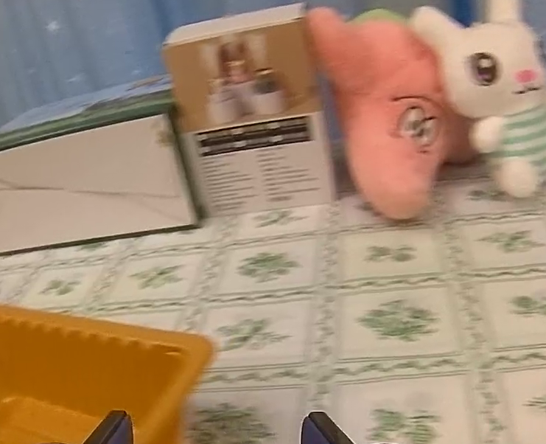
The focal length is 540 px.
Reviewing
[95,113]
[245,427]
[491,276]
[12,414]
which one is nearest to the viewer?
[245,427]

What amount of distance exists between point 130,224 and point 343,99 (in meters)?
0.248

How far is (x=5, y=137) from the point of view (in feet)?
1.850

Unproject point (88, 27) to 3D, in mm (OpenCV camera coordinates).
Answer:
(-299, -333, 848)

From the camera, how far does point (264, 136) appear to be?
20.53 inches

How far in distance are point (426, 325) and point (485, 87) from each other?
0.228 meters

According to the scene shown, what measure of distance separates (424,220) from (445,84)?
0.413ft

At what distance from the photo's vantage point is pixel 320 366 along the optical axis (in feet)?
1.119

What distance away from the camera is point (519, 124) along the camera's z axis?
459 mm

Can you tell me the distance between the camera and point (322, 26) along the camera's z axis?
486mm

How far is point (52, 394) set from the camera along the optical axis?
0.347m

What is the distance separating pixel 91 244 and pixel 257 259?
202 mm

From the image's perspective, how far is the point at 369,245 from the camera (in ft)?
1.496

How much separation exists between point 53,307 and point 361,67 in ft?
1.180

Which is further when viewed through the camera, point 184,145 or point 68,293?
point 184,145

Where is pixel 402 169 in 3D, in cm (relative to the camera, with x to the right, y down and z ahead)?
(11.2, -4.7, 46.7)

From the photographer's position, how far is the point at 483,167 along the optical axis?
0.553m

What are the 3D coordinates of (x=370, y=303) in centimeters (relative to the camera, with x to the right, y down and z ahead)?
(7.0, 5.7, 38.6)

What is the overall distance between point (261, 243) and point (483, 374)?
24.7 cm

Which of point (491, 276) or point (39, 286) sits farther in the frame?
point (39, 286)

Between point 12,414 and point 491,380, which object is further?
point 12,414

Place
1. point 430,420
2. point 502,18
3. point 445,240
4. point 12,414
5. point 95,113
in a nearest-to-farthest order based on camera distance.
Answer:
point 430,420, point 12,414, point 445,240, point 502,18, point 95,113

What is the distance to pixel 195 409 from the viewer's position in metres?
0.328
